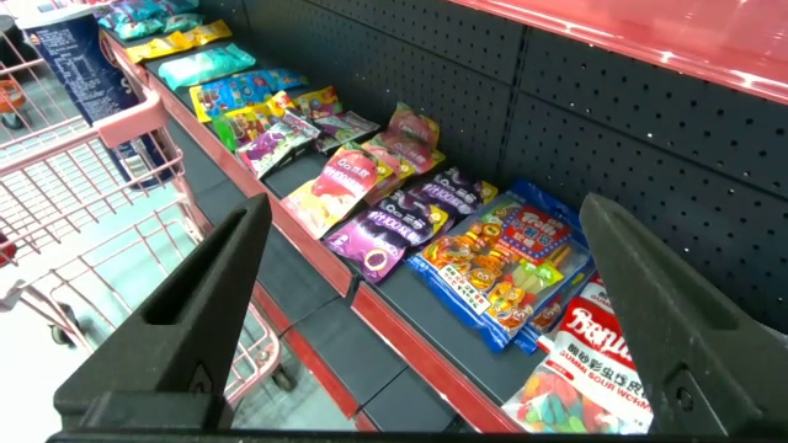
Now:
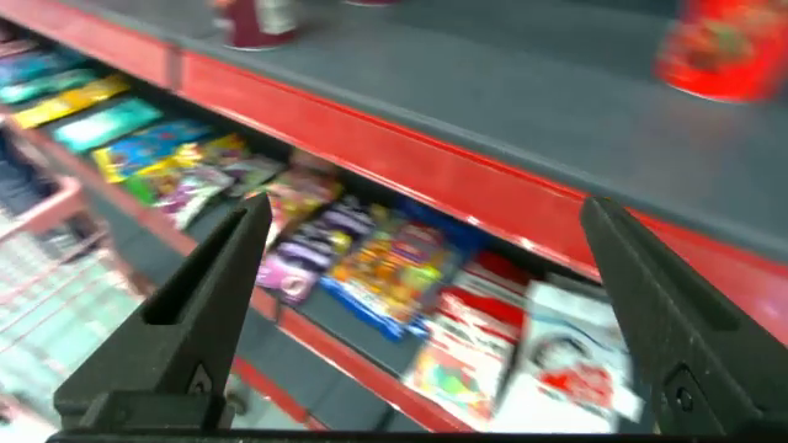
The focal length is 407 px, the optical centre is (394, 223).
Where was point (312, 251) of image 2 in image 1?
[401, 224]
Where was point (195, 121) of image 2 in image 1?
[290, 71]
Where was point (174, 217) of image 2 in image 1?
[254, 164]
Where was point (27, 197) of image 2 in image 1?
[106, 103]
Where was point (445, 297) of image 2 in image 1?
[573, 310]
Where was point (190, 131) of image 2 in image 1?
[284, 80]
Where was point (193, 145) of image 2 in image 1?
[285, 94]
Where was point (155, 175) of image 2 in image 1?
[243, 118]
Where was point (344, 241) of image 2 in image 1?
[440, 219]
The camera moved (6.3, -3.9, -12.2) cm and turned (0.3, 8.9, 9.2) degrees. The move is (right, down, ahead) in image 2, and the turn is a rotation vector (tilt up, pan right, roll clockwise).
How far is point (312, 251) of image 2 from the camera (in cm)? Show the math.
Same point in image 1: (401, 224)
Lens distortion: small
Corrected for the turn = (401, 224) rotated by (-0.3, -8.9, -9.2) degrees = (338, 230)
Shift in x = 338 - 312 = 26 px
Pixels from centre = 338 - 394 = -56 px
Depth = (focal length × move right - pixels from centre × move ahead) / shift = (407 × 6.3 - (-56) × (-12.2)) / 26 = (2564.1 - 683.2) / 26 = 1880.9 / 26 = 72.3 cm
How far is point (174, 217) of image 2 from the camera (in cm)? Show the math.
Same point in image 1: (254, 164)
Lens distortion: small
Corrected for the turn = (254, 164) rotated by (-0.3, -8.9, -9.2) degrees = (171, 192)
Shift in y = 192 - 217 = -25 px
Pixels from centre = 192 - 223 = -31 px
Depth = (focal length × move down - pixels from centre × move ahead) / shift = (407 × (-3.9) - (-31) × (-12.2)) / (-25) = (-1587.3 - 378.2) / (-25) = -1965.5 / (-25) = 78.6 cm
